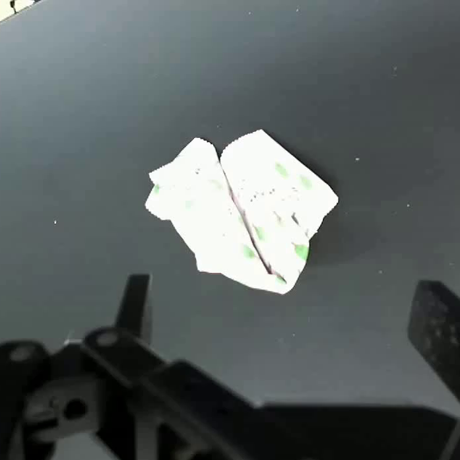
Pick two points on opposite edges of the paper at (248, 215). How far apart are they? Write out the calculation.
Real size: about 14.8 cm
Edge pixels: (177, 156), (305, 262)
Size in pixels = sqrt((305 - 177)^2 + (262 - 156)^2) = 166 px
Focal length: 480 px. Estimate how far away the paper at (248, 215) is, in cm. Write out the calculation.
Distance = focal length * real size / size in pixels = 480 * 14.8 / 166 = 42.8 cm
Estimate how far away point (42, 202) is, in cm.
52.4
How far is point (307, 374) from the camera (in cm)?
54.9
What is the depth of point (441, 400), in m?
0.516
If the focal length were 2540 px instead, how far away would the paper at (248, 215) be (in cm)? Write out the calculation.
Distance = focal length * real size / size in pixels = 2540 * 14.8 / 166 = 226.5 cm
